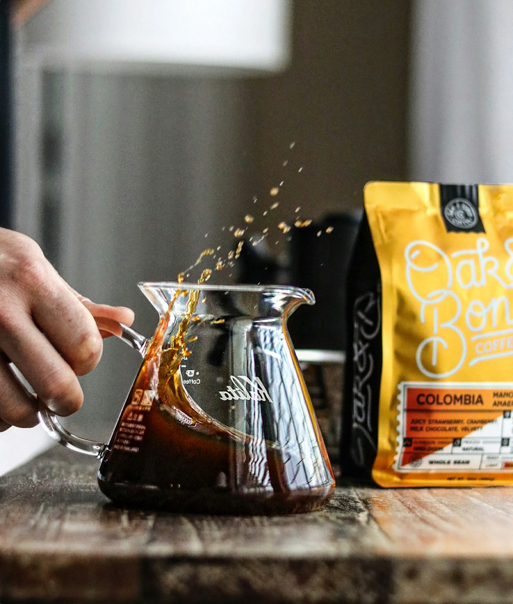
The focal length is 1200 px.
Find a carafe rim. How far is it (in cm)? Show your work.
Pixel: (235, 288)
Endpoints: (138, 283), (313, 294)
Size in pixels = sqrt((313 - 138)^2 + (294 - 283)^2) = 175 px
Physical size ≈ 8.6 cm
Depth = focal length * physical size / size in pixels = 1200 * 8.6 / 175 = 59.0 cm
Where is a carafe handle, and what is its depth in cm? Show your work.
Pixel: (67, 435)
Endpoints: (61, 444), (137, 333)
Size in pixels = sqrt((137 - 61)^2 + (444 - 333)^2) = 135 px
Physical size ≈ 6.9 cm
Depth = focal length * physical size / size in pixels = 1200 * 6.9 / 135 = 61.3 cm
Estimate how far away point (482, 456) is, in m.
0.69
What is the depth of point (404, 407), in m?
0.69
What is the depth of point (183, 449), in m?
0.57
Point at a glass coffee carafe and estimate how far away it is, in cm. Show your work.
Pixel: (214, 408)
Endpoints: (194, 510), (240, 285)
Size in pixels = sqrt((240 - 194)^2 + (510 - 285)^2) = 230 px
Physical size ≈ 11.1 cm
Depth = focal length * physical size / size in pixels = 1200 * 11.1 / 230 = 57.9 cm
